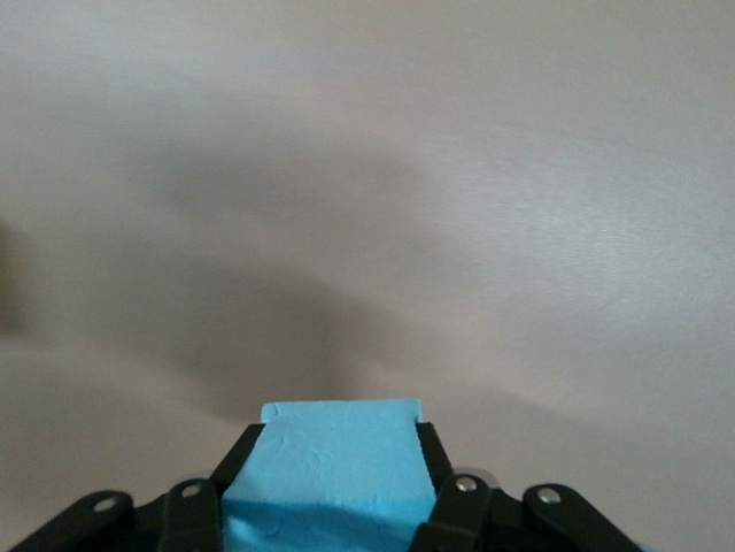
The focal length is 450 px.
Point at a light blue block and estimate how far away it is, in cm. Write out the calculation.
Pixel: (333, 477)
Endpoints: (235, 480), (429, 474)
Size in pixels = √((429 − 235)² + (480 − 474)²) = 194 px
Physical size ≈ 5.3 cm
Distance from the camera = focal length × physical size / size in pixels = 450 × 5.3 / 194 = 12.3 cm
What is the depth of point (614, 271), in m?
0.221
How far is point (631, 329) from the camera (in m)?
0.226
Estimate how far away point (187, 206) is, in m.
0.230
